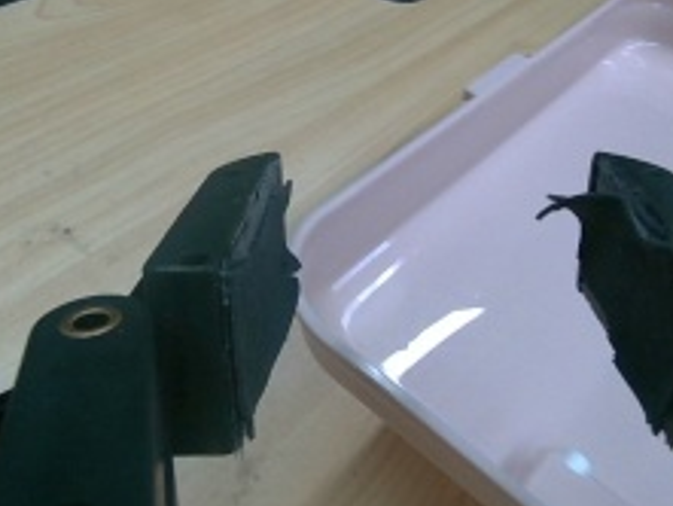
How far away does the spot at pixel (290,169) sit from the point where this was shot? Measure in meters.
0.297
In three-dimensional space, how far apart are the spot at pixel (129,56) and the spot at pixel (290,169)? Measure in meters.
0.098
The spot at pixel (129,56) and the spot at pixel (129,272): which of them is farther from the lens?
spot at pixel (129,56)
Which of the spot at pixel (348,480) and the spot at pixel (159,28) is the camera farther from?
spot at pixel (159,28)
